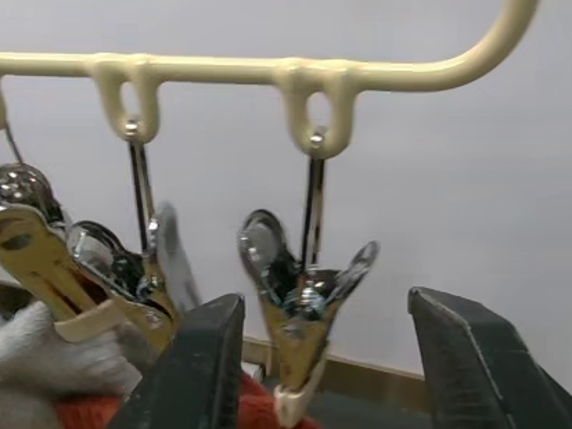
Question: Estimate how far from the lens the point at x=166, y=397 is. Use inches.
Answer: 2.7 inches.

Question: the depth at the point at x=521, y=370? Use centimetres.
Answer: Close to 7.0 centimetres.

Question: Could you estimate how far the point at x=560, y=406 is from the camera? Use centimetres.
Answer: It's roughly 6.5 centimetres from the lens.

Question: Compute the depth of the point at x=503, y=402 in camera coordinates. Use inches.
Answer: It's roughly 2.6 inches from the lens.

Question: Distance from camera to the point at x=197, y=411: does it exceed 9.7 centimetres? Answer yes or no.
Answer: no

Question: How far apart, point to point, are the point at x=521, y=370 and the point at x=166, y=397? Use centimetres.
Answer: Approximately 4.7 centimetres.

